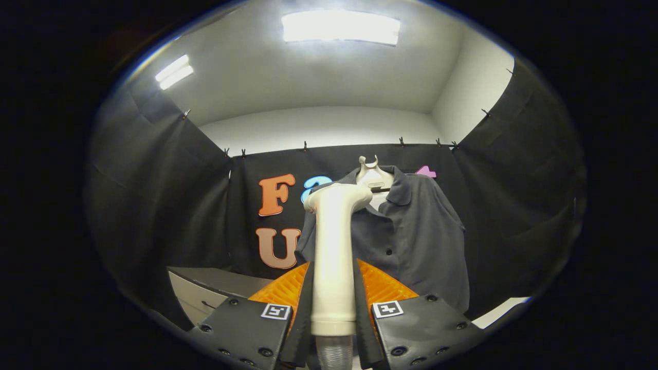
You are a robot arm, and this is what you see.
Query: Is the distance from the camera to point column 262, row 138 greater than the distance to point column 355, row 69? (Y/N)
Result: Y.
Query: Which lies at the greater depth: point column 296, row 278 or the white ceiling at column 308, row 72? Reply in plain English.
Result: The white ceiling at column 308, row 72 is the farther one.
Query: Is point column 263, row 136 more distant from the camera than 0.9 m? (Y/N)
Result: Y.
